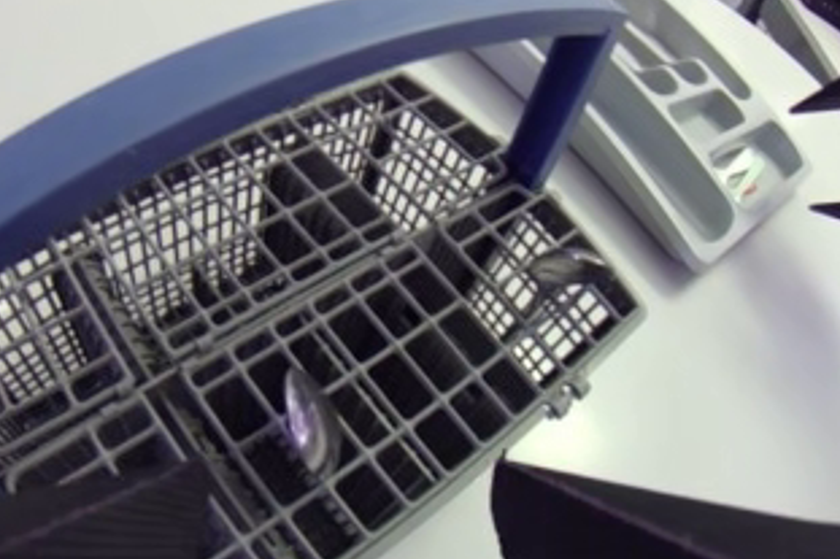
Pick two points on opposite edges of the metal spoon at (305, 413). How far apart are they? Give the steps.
Physical size ≈ 3.0 cm
Opposite edges: (286, 374), (333, 469)
Apparent size = √((333 − 286)² + (469 − 374)²) = 106 px
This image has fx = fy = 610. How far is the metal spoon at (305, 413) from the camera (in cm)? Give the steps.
Depth = focal length × physical size / apparent size = 610 × 3.0 / 106 = 17.3 cm
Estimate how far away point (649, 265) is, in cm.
39.0
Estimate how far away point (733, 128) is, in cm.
47.5
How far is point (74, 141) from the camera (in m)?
0.10
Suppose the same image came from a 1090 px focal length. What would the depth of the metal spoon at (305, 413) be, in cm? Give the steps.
Depth = focal length × physical size / apparent size = 1090 × 3.0 / 106 = 30.8 cm
